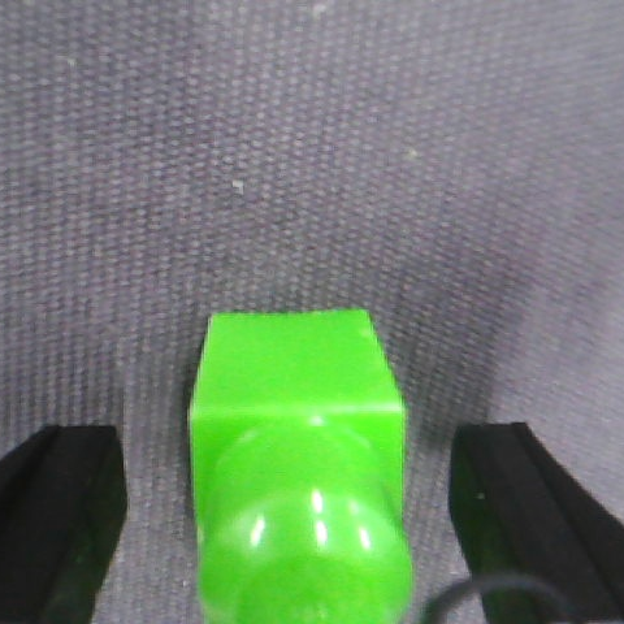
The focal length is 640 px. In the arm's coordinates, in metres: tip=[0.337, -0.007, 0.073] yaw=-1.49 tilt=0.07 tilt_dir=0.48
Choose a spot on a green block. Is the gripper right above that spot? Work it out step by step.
Green block: pixel (290, 371)
Where the gripper would land: (280, 423)
Gap right in the image: about 0.001 m
Gap up in the image: about 0.022 m
Image right, in the arm's axes = (cos(yaw), sin(yaw)) = (cos(-1.49), sin(-1.49)) = (0.081, -0.997)
Image up, in the arm's axes = (-sin(yaw), cos(yaw)) = (0.997, 0.081)
Move = gap right * image right + gap up * image up = 0.001 * (0.081, -0.997) + 0.022 * (0.997, 0.081) = (0.022, 0.001) m
Goal = tip + move = (0.337, -0.007) + (0.022, 0.001) = (0.359, -0.006) m
Length of the move = sqrt(0.022^2 + 0.001^2) = 0.022 m
Lined up (within 0.02 m)? 0.022 >= 0.02, so no
